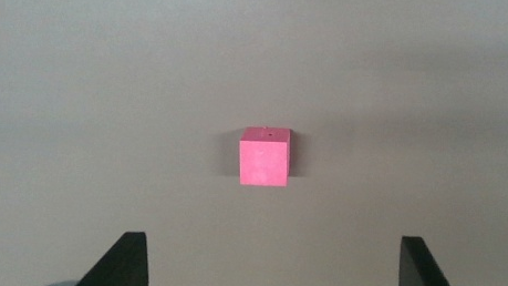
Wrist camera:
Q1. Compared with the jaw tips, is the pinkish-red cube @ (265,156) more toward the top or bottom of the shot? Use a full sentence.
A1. The pinkish-red cube @ (265,156) is nearer the top of the shot than the jaw tips.

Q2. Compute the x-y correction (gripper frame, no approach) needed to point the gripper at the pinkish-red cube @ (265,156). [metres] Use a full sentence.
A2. The alignment correction needed for the pinkish-red cube @ (265,156) in the gripper frame is 0.036 m left and 0.045 m down.

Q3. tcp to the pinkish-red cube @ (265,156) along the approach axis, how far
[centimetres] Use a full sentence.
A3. In the gripper's forward direction, the gap from the tips to the pinkish-red cube @ (265,156) measures 37.4 cm.

